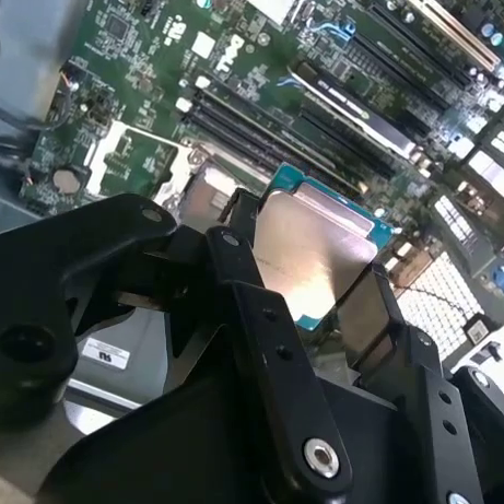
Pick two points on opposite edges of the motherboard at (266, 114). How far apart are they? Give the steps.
True span ≈ 31.8 cm
Endpoints: (69, 114), (491, 114)
Span in pixels = 491 - 69 = 422 px
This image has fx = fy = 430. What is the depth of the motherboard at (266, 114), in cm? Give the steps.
Depth = focal length * true span / span in pixels = 430 * 31.8 / 422 = 32.4 cm
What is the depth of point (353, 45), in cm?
29.9
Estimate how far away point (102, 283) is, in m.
0.090
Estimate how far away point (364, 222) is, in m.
0.142
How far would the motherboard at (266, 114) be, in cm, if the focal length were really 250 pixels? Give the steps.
Depth = focal length * true span / span in pixels = 250 * 31.8 / 422 = 18.8 cm
